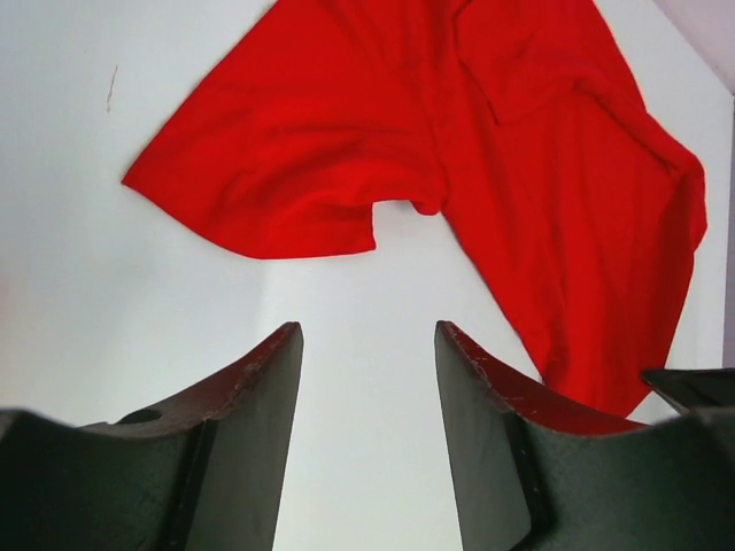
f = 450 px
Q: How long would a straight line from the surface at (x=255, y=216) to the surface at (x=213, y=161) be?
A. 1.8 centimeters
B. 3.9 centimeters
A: B
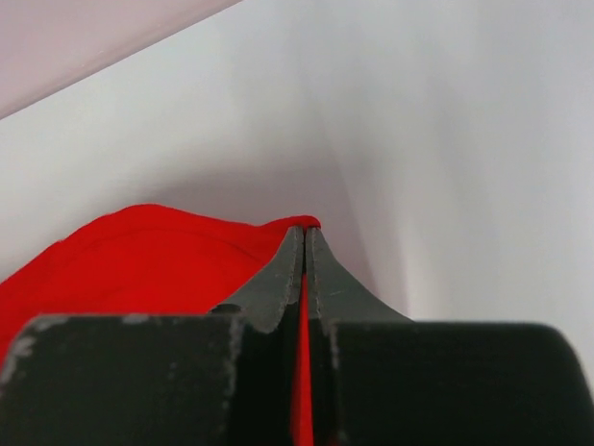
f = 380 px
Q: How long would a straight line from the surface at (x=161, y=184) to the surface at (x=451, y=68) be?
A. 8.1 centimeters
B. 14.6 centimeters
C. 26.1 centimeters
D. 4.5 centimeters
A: C
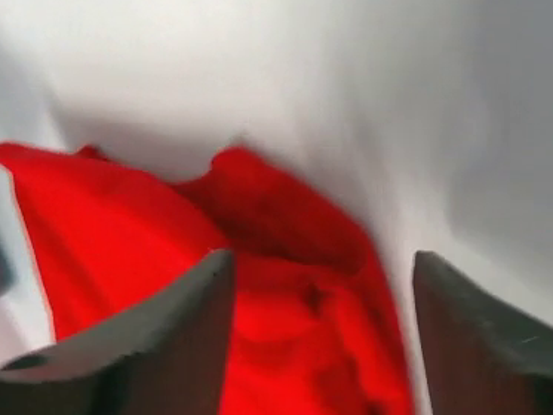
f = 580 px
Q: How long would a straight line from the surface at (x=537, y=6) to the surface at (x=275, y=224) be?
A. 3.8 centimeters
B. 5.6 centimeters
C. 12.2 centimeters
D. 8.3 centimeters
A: C
